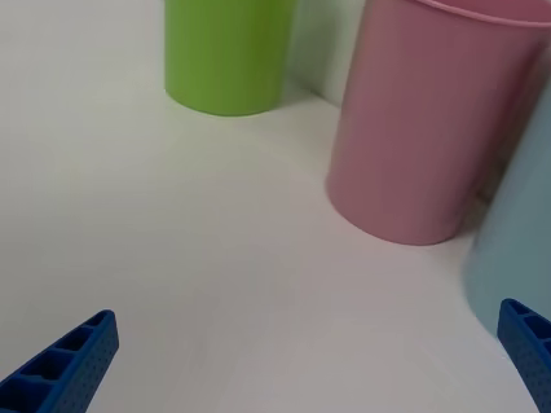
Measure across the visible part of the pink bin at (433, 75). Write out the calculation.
Physical span ~ 14.0 cm
Edges: (347, 83), (506, 125)
Span in pixels = sqrt((506 - 347)**2 + (125 - 83)**2) = 164 px
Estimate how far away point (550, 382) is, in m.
0.11
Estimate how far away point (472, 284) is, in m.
0.43
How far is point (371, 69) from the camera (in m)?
0.42
